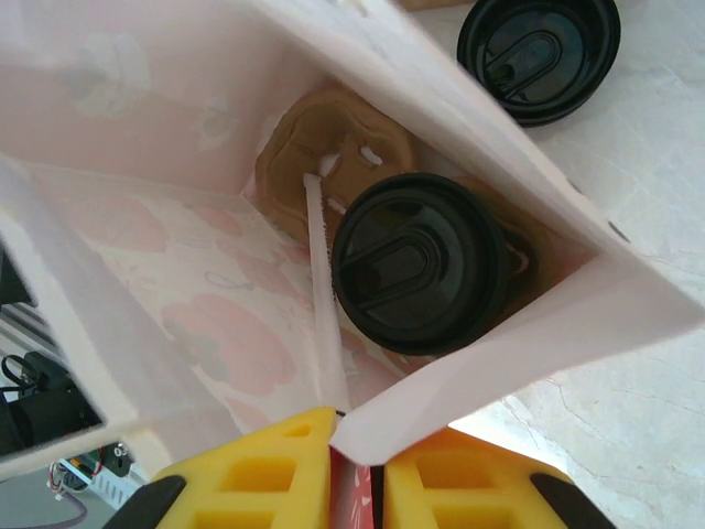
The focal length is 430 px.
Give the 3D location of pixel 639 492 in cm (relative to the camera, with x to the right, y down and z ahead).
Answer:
(18.8, 14.6, 27.6)

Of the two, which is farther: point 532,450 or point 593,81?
point 532,450

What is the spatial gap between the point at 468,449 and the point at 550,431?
0.887ft

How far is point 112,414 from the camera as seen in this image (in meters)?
0.126

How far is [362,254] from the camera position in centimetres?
21.5

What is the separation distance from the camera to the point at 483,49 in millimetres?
281

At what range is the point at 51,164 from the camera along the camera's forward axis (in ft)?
0.634

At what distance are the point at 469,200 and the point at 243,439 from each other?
6.14 inches

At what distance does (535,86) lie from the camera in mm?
272

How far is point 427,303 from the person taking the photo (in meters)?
0.204

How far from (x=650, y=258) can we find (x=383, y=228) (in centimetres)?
18.0

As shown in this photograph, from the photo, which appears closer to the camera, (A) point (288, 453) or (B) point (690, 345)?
(A) point (288, 453)

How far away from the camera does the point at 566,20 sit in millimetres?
262

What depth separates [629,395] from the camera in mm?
276

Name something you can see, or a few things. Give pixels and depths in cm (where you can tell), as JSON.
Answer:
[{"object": "loose black lid", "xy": [539, 50], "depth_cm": 27.1}, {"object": "brown cardboard carrier", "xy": [321, 154]}, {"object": "takeout coffee", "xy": [419, 277], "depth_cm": 20.6}]

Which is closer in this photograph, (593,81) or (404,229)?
(404,229)

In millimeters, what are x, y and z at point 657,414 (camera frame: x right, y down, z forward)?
(195, 94, 270)

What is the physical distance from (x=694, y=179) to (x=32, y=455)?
58.2 cm
